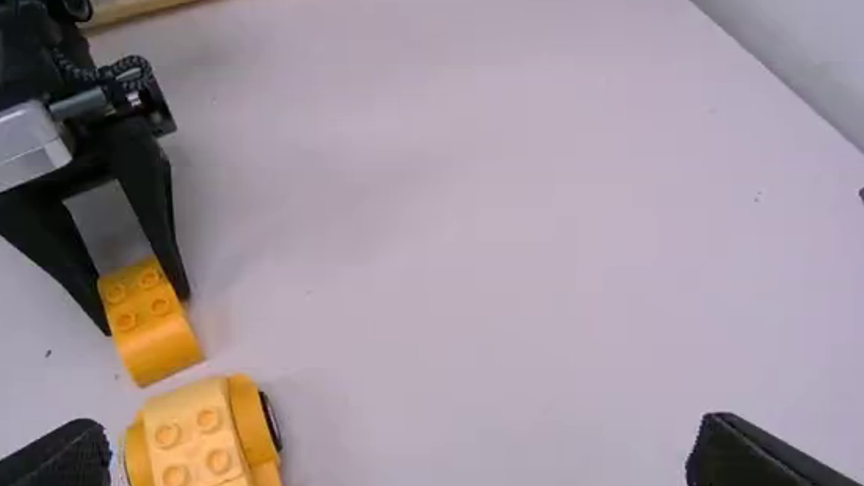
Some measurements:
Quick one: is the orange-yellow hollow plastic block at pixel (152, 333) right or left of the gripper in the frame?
left
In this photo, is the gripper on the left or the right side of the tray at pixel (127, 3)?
right
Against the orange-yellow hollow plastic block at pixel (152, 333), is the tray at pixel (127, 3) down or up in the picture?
up
